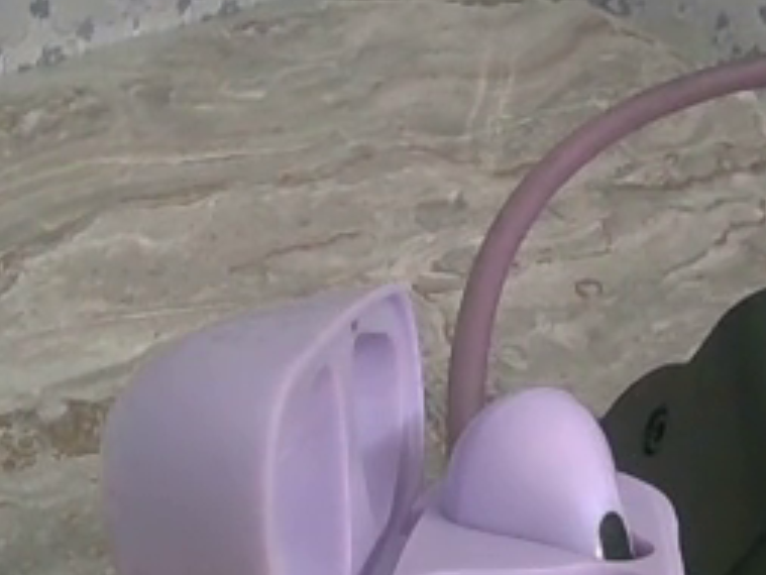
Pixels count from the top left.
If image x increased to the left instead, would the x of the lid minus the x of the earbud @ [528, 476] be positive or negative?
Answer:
Positive.
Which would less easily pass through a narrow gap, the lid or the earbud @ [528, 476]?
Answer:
The lid.
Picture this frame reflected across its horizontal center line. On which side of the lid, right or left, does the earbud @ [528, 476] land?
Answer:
Right.
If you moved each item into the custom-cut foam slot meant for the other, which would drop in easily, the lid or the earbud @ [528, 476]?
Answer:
The earbud.
